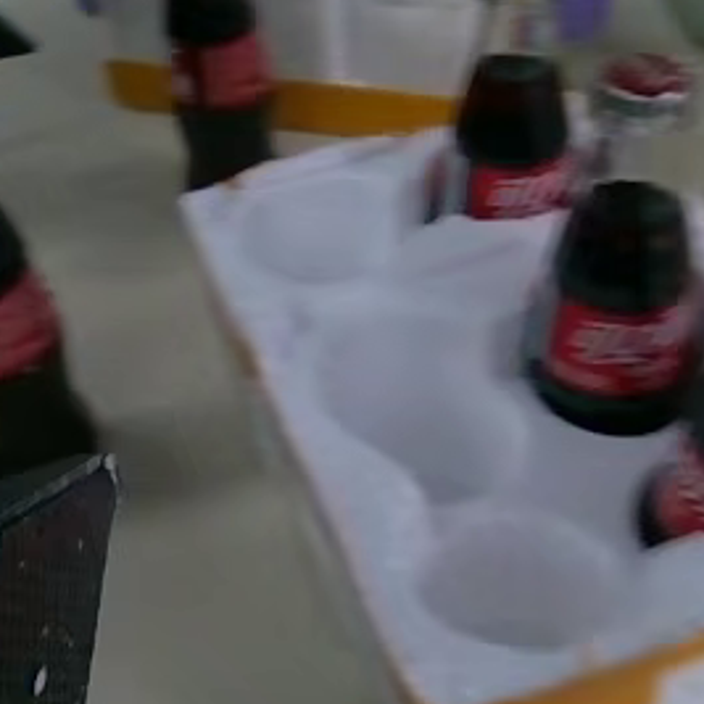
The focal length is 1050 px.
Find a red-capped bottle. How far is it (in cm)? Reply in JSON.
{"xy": [623, 312], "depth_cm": 32.3}
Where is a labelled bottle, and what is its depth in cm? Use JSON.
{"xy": [220, 69], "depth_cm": 48.6}
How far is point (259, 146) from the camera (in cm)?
52.6
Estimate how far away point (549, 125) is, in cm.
38.7
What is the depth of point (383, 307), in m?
0.36
